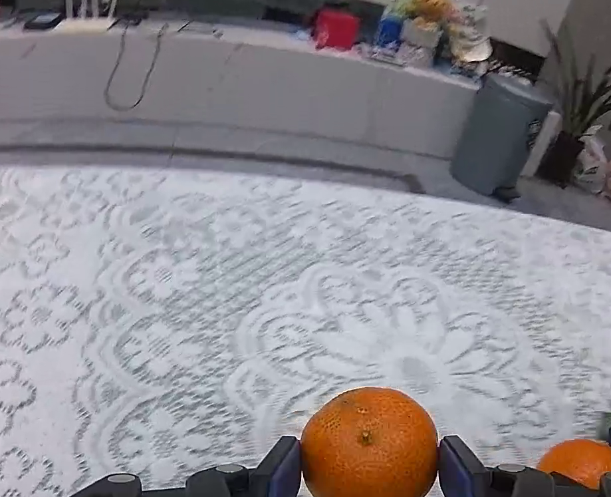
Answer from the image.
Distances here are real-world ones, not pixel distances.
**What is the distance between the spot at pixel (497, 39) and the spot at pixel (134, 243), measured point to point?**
roughly 1.927 m

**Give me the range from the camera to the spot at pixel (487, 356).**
I'd estimate 0.368 m.

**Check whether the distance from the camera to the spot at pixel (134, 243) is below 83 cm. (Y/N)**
Y

